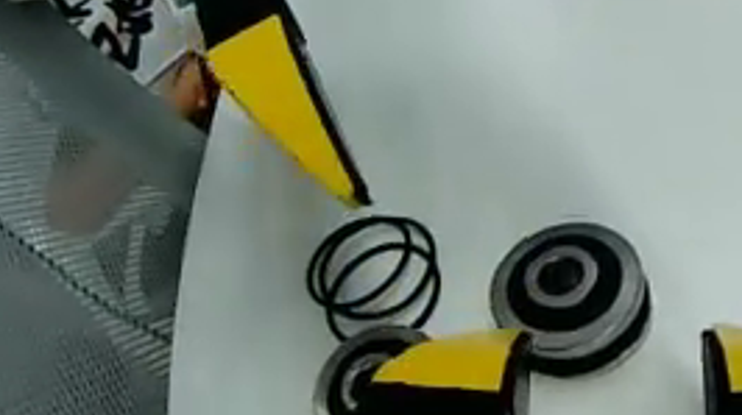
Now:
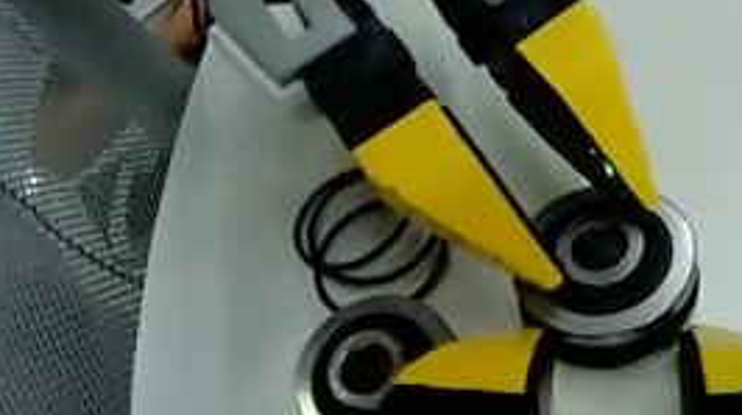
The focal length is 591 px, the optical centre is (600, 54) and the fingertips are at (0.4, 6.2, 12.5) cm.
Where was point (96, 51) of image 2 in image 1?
[104, 114]
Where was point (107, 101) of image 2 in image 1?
[119, 161]
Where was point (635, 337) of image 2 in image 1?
[597, 350]
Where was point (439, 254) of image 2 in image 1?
[434, 286]
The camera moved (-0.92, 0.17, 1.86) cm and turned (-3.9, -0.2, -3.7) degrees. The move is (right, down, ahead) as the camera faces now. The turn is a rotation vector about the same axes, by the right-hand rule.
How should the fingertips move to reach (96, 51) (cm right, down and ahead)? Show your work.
Same point in image 1: (104, 114)
Lens distortion: too large to triangulate
Depth ≈ 20.7 cm
Right of the camera ≈ -24.3 cm
Down from the camera ≈ -0.1 cm
Offset = (right, down, depth) − fingertips = (-24.3, -0.1, 20.7) − (0.4, 6.2, 12.5) = (-24.7, -6.3, 8.2) cm
Between the fingers? no
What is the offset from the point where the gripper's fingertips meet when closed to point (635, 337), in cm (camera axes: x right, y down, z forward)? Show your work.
Same point in image 1: (597, 350)
Lens distortion: too large to triangulate
Depth ≈ 11.0 cm
Right of the camera ≈ 0.7 cm
Down from the camera ≈ 5.8 cm
Offset = (right, down, depth) − fingertips = (0.7, 5.8, 11.0) − (0.4, 6.2, 12.5) = (0.3, -0.4, -1.5) cm
Between the fingers? yes
